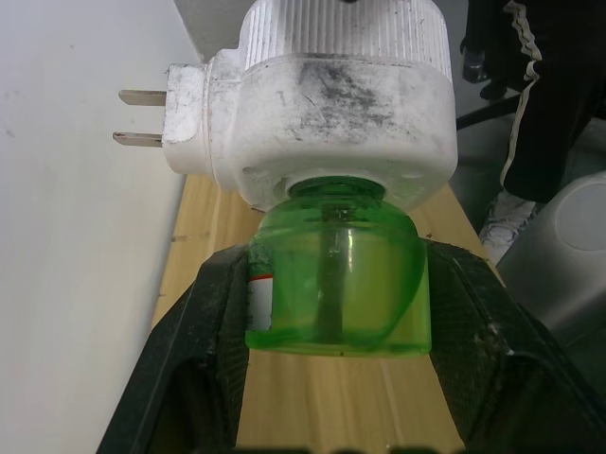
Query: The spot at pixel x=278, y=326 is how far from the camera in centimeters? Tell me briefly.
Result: Roughly 7.4 centimetres from the viewpoint.
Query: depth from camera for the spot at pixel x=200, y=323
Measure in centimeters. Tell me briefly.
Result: 6.4 centimetres.
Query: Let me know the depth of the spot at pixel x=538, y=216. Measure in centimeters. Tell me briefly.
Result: 36.4 centimetres, roughly.
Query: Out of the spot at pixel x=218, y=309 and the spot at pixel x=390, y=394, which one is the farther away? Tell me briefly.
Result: I'd go with the spot at pixel x=390, y=394.
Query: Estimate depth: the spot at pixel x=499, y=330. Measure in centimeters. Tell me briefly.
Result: 6.0 centimetres.
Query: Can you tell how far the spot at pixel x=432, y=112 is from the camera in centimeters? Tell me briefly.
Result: Its depth is about 6.9 centimetres.
